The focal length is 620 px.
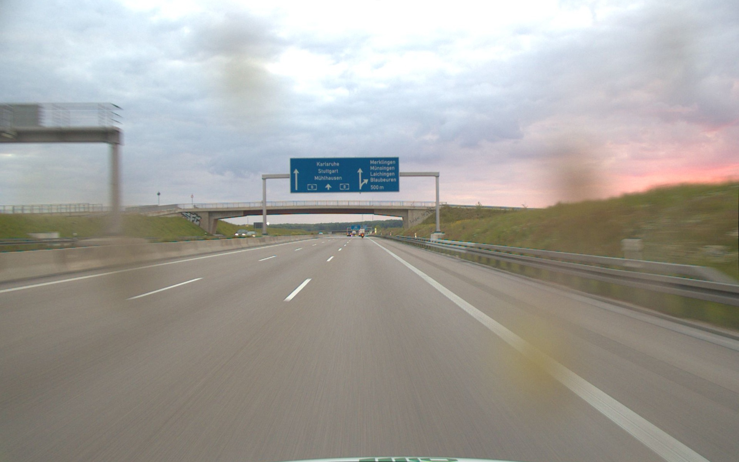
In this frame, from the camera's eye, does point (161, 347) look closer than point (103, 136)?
Yes

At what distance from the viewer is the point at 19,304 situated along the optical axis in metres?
13.0

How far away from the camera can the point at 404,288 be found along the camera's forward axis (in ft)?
55.7

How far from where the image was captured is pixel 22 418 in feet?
16.8

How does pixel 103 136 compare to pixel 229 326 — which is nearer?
pixel 229 326

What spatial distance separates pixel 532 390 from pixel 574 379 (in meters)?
0.75

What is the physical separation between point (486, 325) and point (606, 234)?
17364 millimetres

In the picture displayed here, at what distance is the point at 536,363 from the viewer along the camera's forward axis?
7397 millimetres

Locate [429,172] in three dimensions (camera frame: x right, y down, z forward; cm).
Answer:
(641, -623, 7384)

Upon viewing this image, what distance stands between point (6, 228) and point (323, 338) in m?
60.6

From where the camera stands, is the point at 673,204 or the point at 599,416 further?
the point at 673,204

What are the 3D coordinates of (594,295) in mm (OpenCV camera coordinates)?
(5254, 1545, 14884)

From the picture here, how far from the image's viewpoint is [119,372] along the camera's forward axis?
6.77 metres

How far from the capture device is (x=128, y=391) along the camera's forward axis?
5.98 meters

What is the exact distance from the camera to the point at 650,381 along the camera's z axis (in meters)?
6.50

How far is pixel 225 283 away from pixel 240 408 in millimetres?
12937

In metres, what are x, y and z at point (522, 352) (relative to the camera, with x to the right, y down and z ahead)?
(1.89, 1.53, 8.00)

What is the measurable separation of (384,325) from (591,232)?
19.5 metres

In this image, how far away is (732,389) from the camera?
20.3 feet

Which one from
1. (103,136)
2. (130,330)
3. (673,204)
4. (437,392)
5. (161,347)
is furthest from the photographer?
(103,136)

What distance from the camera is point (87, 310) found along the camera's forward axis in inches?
470

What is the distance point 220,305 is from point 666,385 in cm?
905

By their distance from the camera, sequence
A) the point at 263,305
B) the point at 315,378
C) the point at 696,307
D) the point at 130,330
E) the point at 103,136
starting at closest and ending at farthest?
the point at 315,378, the point at 130,330, the point at 696,307, the point at 263,305, the point at 103,136
